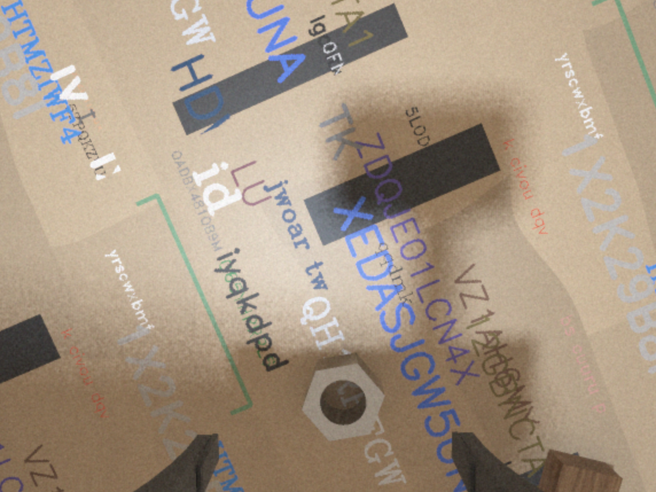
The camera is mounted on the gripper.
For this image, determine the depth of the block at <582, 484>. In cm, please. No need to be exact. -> 21
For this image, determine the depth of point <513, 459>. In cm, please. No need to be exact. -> 23
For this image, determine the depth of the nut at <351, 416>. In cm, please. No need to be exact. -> 22
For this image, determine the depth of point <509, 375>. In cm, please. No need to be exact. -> 22
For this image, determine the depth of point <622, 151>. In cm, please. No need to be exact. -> 21
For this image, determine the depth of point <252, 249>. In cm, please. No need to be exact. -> 22
